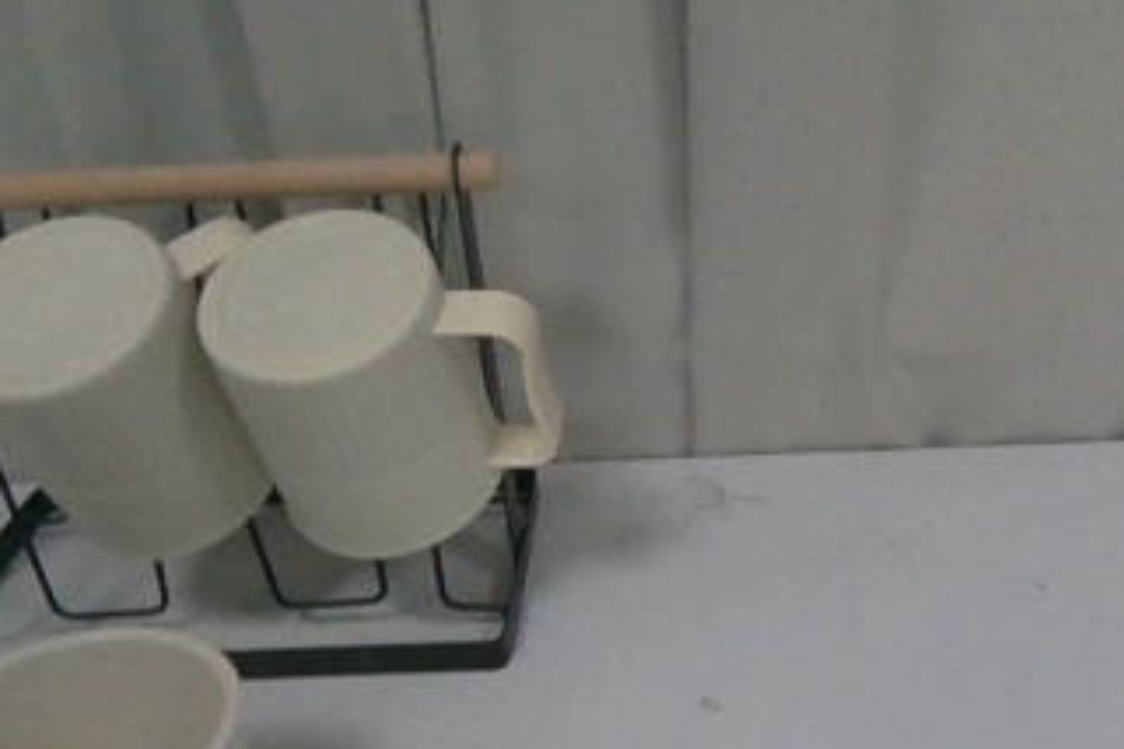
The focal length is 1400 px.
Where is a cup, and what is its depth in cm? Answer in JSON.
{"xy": [337, 337], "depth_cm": 42.0}
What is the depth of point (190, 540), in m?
0.48
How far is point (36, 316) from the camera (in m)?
0.42
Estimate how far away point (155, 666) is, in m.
0.39
